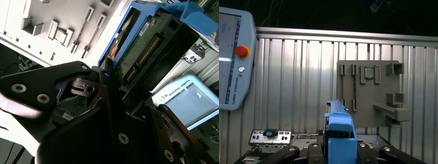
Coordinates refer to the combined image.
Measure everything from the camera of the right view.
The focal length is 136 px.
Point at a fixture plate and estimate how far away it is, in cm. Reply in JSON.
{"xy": [369, 89], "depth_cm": 43.7}
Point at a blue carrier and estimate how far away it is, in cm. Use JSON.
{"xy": [338, 126], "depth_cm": 10.2}
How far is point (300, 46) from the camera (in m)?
0.435
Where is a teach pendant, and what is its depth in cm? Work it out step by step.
Pixel: (233, 57)
Opposite edges: (237, 10), (237, 108)
Size in the image = 108 − 10 = 98 px
True size ≈ 28.9 cm
Depth = focal length × true size / size in the image = 136 × 28.9 / 98 = 40.1 cm
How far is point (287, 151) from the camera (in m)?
0.099
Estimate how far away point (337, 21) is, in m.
1.276
